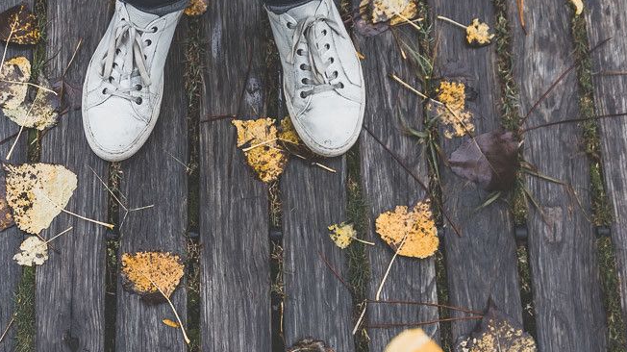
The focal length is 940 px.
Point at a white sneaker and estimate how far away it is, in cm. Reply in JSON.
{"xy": [320, 75], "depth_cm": 146.8}
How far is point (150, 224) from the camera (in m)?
1.492
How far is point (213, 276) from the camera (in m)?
1.473
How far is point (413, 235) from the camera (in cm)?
147.6
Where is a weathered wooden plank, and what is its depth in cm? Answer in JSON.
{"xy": [225, 164], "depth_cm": 151.1}
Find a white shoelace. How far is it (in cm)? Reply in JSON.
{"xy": [127, 60], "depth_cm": 146.7}
